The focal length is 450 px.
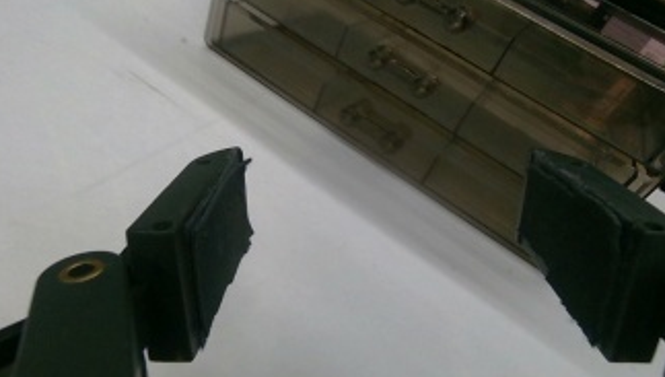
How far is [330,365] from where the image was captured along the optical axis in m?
0.15

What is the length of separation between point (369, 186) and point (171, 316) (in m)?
0.16

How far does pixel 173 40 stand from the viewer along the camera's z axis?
0.26 metres

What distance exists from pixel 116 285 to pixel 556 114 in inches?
7.08

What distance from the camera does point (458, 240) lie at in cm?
21.7

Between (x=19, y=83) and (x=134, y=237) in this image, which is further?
(x=19, y=83)

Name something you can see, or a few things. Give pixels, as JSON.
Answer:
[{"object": "smoky clear drawer box", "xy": [447, 52]}]

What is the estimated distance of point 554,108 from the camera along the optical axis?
0.18m

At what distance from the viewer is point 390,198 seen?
222 mm

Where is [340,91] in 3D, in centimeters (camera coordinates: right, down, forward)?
(0.4, -5.1, 23.1)

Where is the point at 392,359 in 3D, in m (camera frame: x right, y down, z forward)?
(0.021, 0.060, 0.160)

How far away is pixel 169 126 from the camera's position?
20.6 cm

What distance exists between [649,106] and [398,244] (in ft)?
0.38

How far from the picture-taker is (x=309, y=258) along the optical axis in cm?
17.9

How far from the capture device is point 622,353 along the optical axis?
0.07 metres

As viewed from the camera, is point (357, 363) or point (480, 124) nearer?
point (357, 363)

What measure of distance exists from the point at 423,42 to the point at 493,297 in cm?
11.8

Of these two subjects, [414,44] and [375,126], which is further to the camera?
[375,126]
